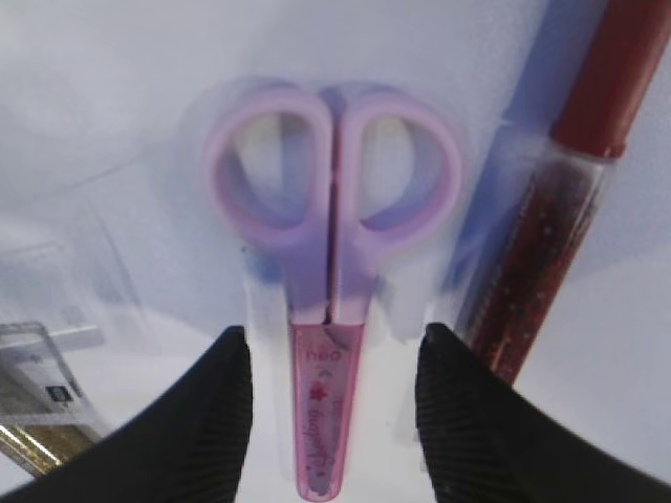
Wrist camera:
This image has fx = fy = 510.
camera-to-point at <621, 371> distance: 0.142 m
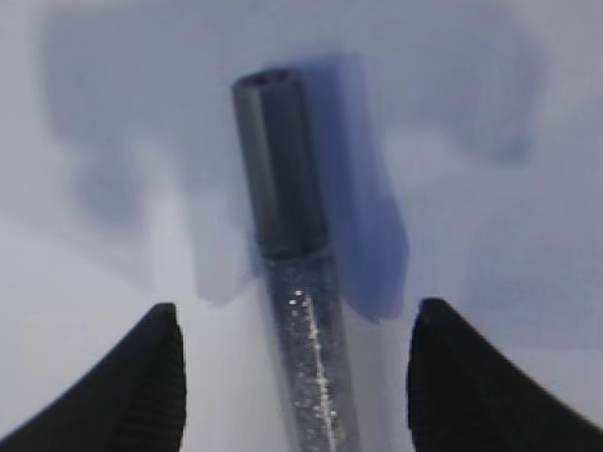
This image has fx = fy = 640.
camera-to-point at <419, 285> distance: 0.130 m
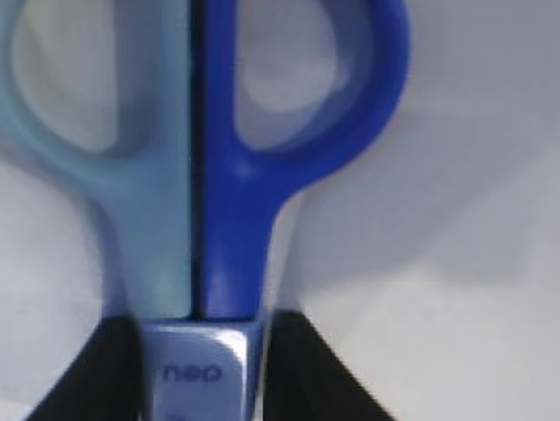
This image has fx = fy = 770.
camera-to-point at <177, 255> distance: 0.105 m
